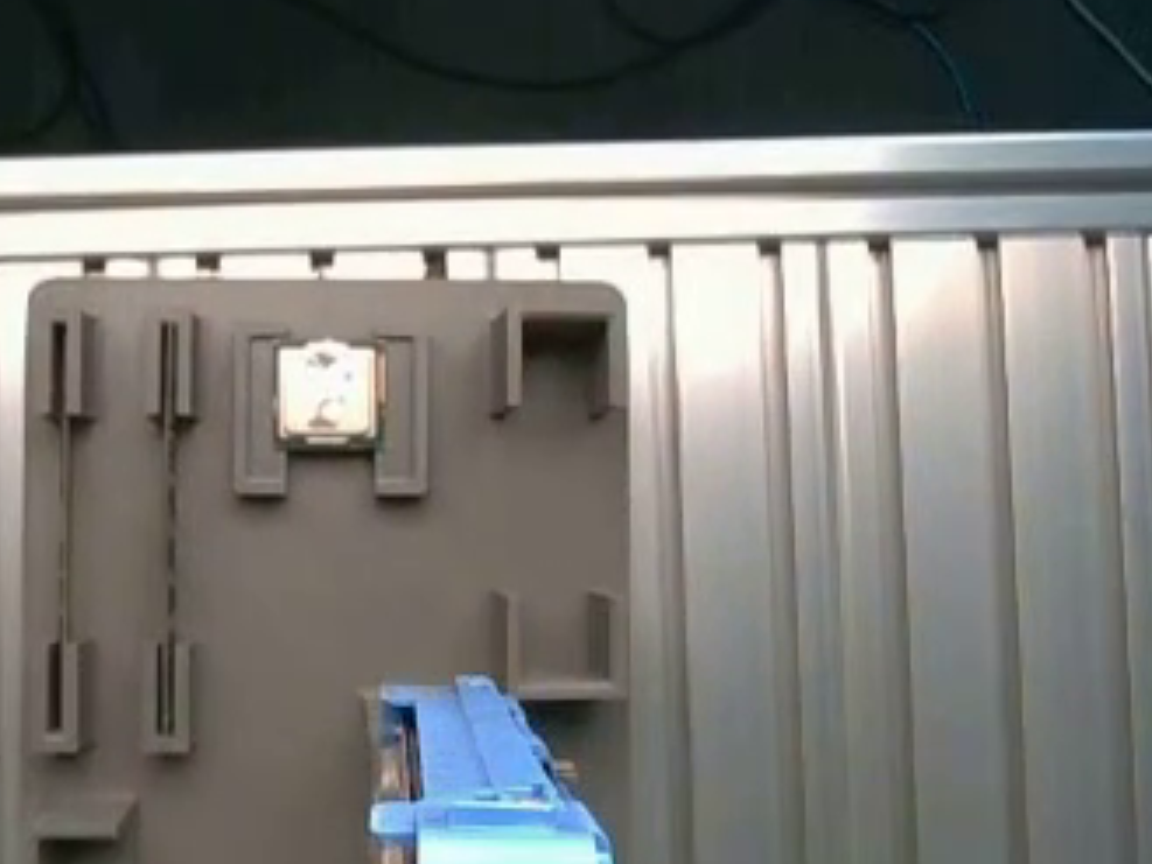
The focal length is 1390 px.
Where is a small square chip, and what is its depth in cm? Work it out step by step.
Pixel: (327, 397)
Opposite edges: (327, 341), (327, 445)
Apparent span = 445 - 341 = 104 px
True span ≈ 3.5 cm
Depth = focal length · true span / apparent span = 1390 · 3.5 / 104 = 46.8 cm
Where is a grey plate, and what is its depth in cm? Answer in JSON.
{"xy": [320, 767], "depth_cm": 47.0}
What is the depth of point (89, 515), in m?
0.470
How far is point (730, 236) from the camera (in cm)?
49.0
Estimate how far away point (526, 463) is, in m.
0.476
